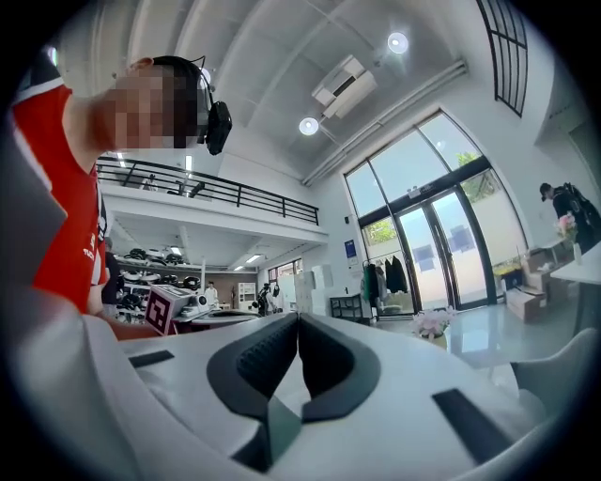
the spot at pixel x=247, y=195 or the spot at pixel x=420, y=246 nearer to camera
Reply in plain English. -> Pretty sure it's the spot at pixel x=420, y=246.
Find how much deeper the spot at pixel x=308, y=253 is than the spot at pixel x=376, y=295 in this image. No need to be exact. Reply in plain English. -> My estimate is 2.0 m.
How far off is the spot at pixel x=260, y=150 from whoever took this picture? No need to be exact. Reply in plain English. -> Roughly 3.6 m.
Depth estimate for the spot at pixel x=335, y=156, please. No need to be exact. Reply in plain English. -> The camera is 3.4 m from the spot at pixel x=335, y=156.
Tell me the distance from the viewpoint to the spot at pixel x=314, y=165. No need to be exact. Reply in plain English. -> The spot at pixel x=314, y=165 sits about 4.3 m away.
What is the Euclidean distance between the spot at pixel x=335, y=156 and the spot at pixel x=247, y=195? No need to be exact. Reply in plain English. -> Roughly 2.5 m in a straight line.
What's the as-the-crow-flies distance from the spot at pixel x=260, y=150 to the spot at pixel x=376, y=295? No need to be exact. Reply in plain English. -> Somewhere around 4.6 m.
